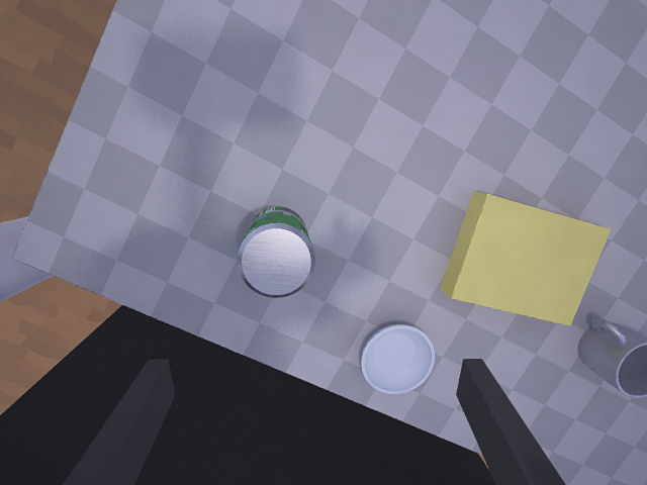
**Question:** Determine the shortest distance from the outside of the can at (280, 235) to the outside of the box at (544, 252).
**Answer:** 7.0 inches

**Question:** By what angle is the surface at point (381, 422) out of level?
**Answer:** 90 degrees

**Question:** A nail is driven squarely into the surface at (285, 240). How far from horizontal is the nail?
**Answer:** 90 degrees

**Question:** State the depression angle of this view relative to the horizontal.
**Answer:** 76 degrees

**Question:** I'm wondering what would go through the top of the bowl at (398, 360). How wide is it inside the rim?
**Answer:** 3.3 inches

